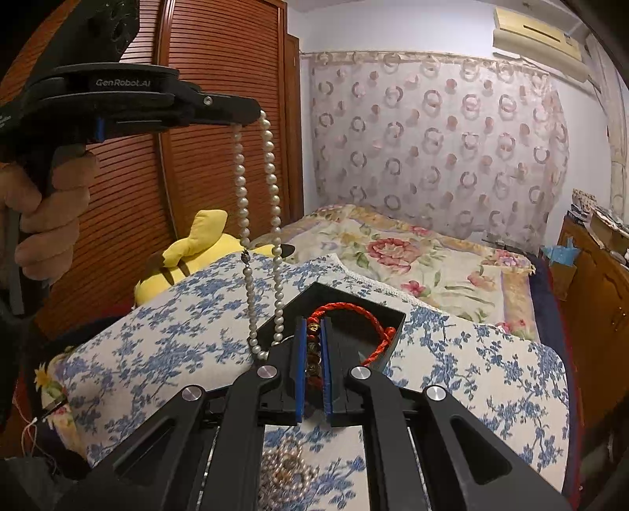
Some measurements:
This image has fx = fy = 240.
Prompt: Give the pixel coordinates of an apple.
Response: I can't tell, because I don't see any apple.

Prompt: camera to the open black box distance pls
Answer in a sentence.
Response: Its depth is about 26.6 cm.

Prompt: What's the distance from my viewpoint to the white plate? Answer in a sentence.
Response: I don't see a white plate.

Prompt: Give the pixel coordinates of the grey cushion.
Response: I don't see any grey cushion in this image.

